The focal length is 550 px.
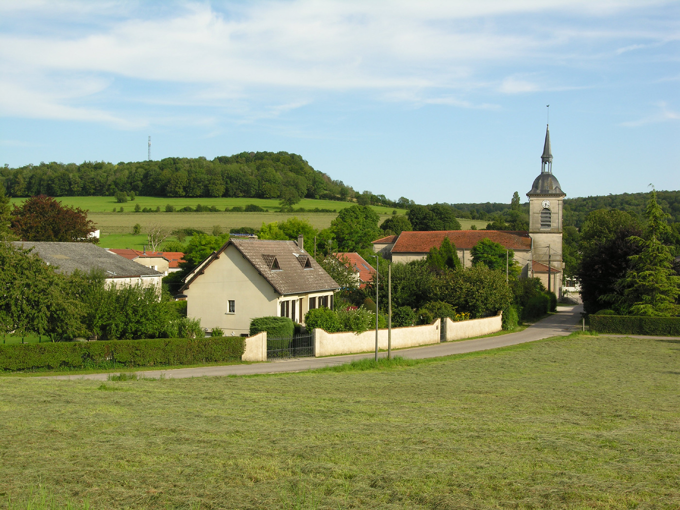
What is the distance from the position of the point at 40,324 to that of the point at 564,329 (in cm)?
3844

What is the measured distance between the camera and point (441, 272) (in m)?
47.5

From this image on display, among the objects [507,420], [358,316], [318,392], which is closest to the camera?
[507,420]

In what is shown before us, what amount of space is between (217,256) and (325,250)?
116ft

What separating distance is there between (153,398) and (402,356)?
57.4ft

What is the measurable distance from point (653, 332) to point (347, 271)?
78.6 ft

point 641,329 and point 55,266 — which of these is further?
point 641,329

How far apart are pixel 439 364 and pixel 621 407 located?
12.8 m

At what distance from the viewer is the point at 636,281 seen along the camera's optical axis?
4209cm

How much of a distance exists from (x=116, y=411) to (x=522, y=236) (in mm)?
70141

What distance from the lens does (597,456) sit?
9820 mm

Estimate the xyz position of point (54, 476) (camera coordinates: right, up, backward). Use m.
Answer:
(-4.39, -3.41, -8.44)

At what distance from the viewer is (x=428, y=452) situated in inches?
394

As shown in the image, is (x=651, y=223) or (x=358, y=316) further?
(x=651, y=223)

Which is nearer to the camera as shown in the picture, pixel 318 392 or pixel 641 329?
pixel 318 392

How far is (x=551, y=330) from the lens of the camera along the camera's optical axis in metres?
44.8

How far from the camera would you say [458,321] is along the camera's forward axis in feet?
134

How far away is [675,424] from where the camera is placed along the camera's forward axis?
13156 mm

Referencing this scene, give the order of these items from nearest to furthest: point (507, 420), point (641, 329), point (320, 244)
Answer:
point (507, 420)
point (641, 329)
point (320, 244)

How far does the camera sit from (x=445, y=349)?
3441 centimetres

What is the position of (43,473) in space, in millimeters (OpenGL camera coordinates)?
(-4653, -3426, -8602)

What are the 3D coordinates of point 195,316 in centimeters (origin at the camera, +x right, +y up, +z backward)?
(-944, -403, -3569)

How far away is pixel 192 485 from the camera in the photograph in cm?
813
